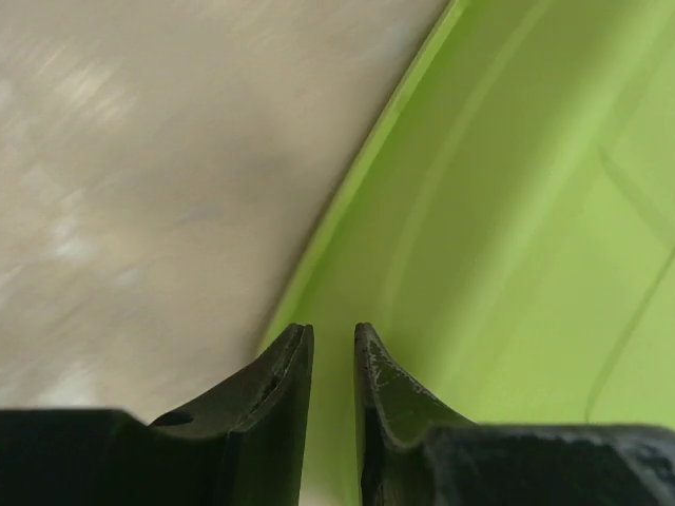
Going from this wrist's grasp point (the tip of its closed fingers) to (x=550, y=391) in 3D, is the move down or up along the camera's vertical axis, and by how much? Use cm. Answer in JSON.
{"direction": "down", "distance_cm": 2.2}

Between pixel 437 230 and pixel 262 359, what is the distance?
0.07 metres

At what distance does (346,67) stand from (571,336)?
13.6 cm

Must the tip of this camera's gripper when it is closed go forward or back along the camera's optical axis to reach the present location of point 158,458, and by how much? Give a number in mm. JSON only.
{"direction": "back", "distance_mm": 110}

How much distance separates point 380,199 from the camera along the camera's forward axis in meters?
0.17

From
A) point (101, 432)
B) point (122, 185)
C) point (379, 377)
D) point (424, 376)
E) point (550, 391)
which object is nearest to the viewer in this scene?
point (101, 432)

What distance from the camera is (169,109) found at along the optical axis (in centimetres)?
17.3

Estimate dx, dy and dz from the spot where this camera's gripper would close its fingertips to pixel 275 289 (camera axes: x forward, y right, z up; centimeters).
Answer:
(5.4, -2.6, 0.9)

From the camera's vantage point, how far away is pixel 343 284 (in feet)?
0.55

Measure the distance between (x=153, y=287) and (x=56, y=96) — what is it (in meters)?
0.08

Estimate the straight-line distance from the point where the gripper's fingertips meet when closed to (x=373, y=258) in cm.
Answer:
2.9

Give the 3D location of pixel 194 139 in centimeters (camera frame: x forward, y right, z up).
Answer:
(17.7, -5.5, 4.4)

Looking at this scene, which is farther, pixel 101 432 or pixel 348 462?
pixel 348 462

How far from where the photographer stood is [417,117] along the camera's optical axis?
0.18 metres

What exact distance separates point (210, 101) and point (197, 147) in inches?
0.71

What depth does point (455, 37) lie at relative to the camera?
0.599 feet

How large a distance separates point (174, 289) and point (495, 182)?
5.24 inches

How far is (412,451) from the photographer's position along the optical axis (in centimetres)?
3.5

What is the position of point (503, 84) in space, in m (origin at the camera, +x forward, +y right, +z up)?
(0.148, 0.055, 0.055)

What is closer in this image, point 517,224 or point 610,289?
point 517,224

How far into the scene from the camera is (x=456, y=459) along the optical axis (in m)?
0.03

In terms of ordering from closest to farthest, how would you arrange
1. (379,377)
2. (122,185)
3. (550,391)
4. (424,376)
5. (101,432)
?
(101,432) < (379,377) < (424,376) < (550,391) < (122,185)

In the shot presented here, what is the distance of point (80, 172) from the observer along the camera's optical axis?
0.554ft

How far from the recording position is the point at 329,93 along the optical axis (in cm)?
19.0

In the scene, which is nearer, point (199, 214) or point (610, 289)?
point (610, 289)

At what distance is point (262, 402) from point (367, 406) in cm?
2.0

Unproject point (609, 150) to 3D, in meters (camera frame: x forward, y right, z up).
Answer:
(0.140, 0.086, 0.033)
